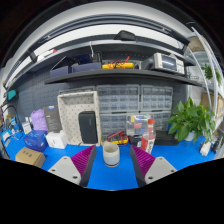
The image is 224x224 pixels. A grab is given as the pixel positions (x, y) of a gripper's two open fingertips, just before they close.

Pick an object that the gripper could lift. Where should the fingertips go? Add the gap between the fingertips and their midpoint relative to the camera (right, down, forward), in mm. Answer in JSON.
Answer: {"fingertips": [[101, 152], [121, 151]], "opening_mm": 90, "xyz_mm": [-6, 186, 370]}

